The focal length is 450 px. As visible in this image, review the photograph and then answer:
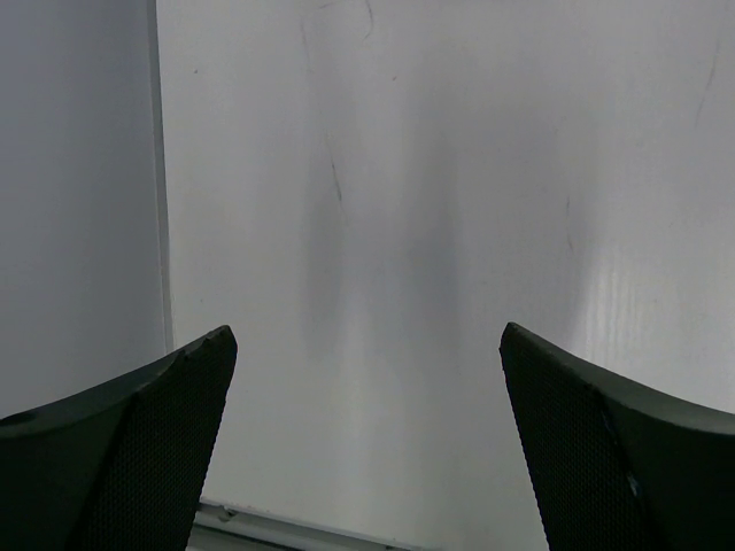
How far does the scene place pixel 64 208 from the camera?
11.35 inches

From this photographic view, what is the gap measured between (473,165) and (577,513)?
176 mm

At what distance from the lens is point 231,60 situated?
0.28 meters

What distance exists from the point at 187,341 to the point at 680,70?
32.0 cm

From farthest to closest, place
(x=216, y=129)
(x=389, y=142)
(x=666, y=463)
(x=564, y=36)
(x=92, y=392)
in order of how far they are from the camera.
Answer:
(x=216, y=129) > (x=389, y=142) > (x=564, y=36) > (x=92, y=392) > (x=666, y=463)

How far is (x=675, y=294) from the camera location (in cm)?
20.6

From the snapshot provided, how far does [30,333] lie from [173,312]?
0.08m

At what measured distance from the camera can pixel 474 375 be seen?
0.797 feet

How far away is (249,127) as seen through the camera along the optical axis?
0.28m

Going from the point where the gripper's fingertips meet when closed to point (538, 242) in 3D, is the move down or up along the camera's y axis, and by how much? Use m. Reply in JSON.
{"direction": "up", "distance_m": 0.036}

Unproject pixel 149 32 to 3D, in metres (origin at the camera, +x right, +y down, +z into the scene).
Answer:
(-0.154, -0.171, 0.308)

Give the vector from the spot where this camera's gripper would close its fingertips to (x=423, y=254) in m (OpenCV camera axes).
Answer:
(0.030, -0.031, 0.097)

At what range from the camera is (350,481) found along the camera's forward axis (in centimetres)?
27.7

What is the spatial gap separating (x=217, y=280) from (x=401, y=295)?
128mm

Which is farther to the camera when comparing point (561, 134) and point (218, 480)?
point (218, 480)

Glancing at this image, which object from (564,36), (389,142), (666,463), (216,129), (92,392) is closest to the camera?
(666,463)

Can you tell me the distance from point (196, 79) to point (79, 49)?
0.270 feet

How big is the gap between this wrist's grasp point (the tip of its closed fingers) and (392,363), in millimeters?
115

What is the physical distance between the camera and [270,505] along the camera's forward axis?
0.30 metres

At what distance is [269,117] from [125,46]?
0.14m

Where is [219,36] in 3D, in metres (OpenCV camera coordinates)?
(-0.095, -0.153, 0.280)

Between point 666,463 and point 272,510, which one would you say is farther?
point 272,510

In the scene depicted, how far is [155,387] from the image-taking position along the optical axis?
0.308 feet

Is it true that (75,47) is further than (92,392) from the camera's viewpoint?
Yes

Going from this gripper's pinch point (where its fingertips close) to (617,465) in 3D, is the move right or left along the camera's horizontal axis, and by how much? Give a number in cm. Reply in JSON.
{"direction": "right", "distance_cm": 4.6}

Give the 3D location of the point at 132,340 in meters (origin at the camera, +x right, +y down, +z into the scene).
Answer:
(-0.181, 0.046, 0.338)

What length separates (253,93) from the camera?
0.902ft
